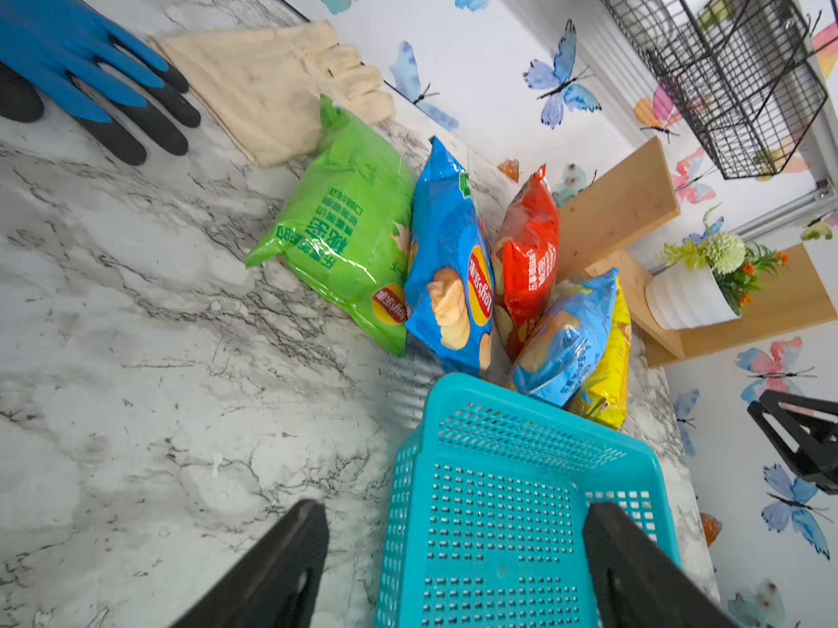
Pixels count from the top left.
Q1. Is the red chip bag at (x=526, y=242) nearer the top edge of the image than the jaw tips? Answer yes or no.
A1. yes

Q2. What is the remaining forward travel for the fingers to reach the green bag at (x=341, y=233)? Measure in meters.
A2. 0.229 m

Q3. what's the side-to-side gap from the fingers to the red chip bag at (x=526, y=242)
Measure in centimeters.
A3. 8.0 cm right

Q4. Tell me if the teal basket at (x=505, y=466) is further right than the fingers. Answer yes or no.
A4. yes

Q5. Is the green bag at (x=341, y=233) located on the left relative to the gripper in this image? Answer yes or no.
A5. yes

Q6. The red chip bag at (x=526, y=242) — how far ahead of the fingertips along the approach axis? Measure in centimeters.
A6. 32.8 cm

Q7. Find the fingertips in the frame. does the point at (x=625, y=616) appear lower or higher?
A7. lower

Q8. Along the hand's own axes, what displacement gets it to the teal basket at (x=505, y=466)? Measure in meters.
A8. 0.057 m right, 0.239 m down and 0.227 m forward

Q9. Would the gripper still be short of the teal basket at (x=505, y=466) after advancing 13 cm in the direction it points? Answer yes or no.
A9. yes

